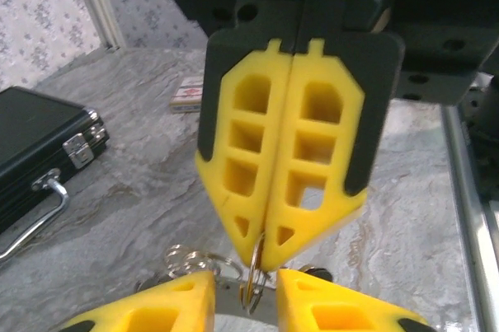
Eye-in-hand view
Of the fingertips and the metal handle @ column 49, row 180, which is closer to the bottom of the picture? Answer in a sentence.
The fingertips are closer to the bottom edge than the metal handle @ column 49, row 180.

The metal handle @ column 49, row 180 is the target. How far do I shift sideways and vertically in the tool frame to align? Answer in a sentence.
The alignment correction needed for the metal handle @ column 49, row 180 in gripper coordinates is 224 mm to the left and 103 mm down.

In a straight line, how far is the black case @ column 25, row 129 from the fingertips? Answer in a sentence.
Distance from the claw tips to the black case @ column 25, row 129 is estimated at 407 mm.

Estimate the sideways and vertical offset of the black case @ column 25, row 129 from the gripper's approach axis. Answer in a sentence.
To line the gripper up with the black case @ column 25, row 129 in its own frame, it should move 267 mm to the left and 56 mm down.

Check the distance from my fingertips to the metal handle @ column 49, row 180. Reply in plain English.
Distance from the fingertips to the metal handle @ column 49, row 180: 356 mm.

